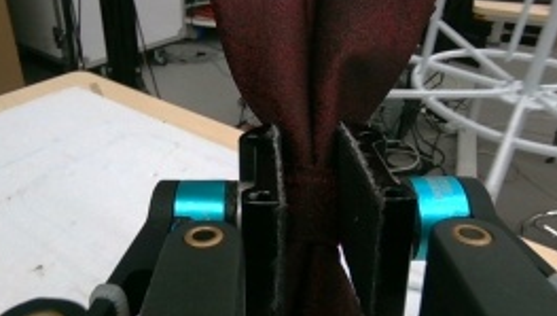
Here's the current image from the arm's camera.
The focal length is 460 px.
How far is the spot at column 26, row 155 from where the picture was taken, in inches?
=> approx. 20.2 inches
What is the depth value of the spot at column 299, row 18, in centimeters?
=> approx. 10.4 centimeters
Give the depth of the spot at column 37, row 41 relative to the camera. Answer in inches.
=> approx. 85.4 inches
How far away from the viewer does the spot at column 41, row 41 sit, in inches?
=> approx. 85.0 inches
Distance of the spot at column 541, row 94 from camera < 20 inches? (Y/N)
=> Y
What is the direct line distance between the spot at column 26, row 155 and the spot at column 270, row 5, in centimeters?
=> approx. 50.1 centimeters
